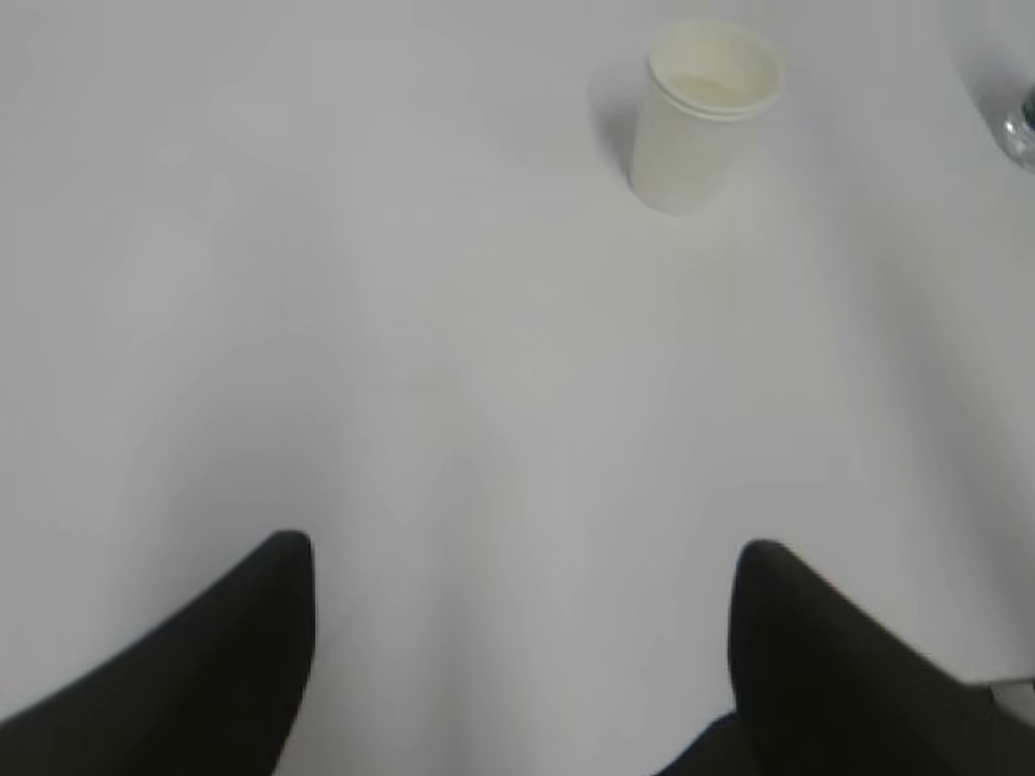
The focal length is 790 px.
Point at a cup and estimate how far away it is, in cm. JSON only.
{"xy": [717, 76], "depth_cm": 43.9}
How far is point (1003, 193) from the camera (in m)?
0.51
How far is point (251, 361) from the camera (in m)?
0.39
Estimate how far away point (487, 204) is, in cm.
46.2
